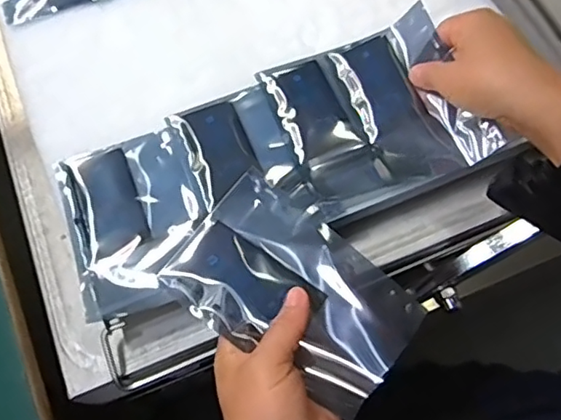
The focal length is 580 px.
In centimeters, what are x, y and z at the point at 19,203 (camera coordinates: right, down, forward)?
(-21.6, -0.6, 48.9)

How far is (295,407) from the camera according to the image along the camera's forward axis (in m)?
0.31

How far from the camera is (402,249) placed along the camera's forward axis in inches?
18.50

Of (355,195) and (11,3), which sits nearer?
(355,195)

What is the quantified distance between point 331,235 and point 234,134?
150 millimetres

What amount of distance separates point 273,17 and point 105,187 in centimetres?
20.9

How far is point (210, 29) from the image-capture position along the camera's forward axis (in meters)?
0.51

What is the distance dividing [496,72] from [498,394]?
28.6 centimetres

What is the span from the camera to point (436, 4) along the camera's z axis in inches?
20.40

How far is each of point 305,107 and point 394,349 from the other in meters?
0.21

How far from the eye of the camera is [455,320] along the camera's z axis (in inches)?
39.84

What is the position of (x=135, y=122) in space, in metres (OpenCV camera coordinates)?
(-0.119, -0.072, 0.482)

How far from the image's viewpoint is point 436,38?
1.517 feet

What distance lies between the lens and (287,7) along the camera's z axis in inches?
20.44

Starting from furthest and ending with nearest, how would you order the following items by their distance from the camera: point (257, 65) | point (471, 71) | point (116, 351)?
point (257, 65) → point (116, 351) → point (471, 71)

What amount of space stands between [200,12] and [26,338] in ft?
1.00

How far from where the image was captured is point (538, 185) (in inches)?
15.30

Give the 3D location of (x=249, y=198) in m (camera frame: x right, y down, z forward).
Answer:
(-0.020, -0.007, 0.376)

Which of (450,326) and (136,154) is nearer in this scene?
(136,154)

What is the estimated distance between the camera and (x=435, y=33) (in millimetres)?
463

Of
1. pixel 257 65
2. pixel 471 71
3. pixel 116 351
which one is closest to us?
pixel 471 71

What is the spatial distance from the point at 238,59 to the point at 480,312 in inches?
27.09

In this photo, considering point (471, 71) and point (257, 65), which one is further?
point (257, 65)
